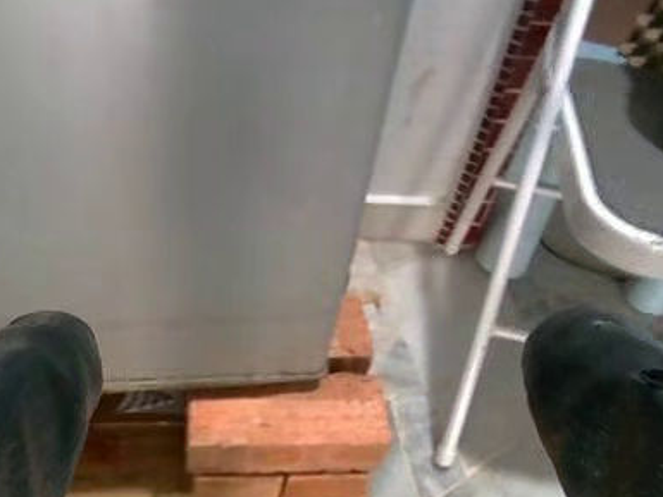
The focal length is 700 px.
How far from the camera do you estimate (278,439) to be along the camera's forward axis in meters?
0.709

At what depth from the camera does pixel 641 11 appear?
95.5 centimetres

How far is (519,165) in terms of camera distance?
1.038 metres

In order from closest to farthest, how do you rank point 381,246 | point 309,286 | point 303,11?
point 303,11 < point 309,286 < point 381,246

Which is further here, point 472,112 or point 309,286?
point 472,112

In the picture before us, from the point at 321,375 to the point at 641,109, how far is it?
45.6 centimetres

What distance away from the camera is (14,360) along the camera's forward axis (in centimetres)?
7.4

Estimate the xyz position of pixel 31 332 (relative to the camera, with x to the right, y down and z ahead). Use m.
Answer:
(-0.037, 0.010, 0.084)

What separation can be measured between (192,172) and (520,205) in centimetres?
45.5

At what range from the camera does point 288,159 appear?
0.516 meters

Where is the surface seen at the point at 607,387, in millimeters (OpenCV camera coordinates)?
(32, 16, 83)

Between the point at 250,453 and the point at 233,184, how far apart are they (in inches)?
12.47

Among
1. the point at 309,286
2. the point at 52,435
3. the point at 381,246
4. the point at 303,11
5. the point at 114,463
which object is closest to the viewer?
the point at 52,435

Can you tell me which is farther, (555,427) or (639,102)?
(639,102)

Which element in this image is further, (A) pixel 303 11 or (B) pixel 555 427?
(A) pixel 303 11

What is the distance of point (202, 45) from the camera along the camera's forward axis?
1.457 ft

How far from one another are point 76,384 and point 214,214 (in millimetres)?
459

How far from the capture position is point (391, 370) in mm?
1020

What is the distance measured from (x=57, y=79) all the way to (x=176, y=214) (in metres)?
0.134

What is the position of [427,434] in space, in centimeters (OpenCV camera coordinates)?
(13.0, 25.4, 95.1)

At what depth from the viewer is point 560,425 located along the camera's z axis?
9.3 centimetres

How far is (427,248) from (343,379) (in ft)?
1.635

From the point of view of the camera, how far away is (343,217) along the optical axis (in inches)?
22.41
